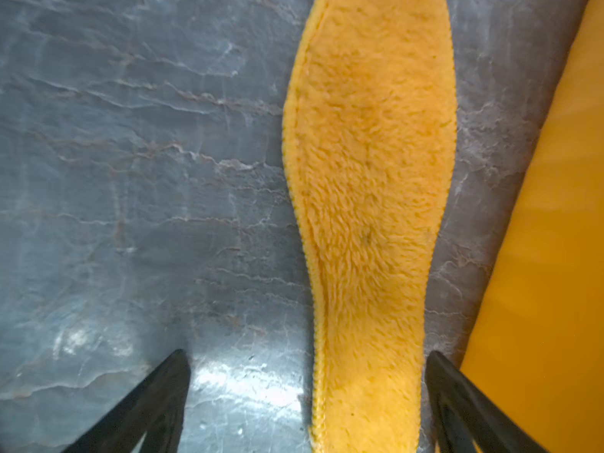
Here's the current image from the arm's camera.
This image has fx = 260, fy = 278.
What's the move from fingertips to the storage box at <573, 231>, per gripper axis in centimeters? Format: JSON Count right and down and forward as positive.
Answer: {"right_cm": 10.4, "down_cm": -3.8, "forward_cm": 2.7}
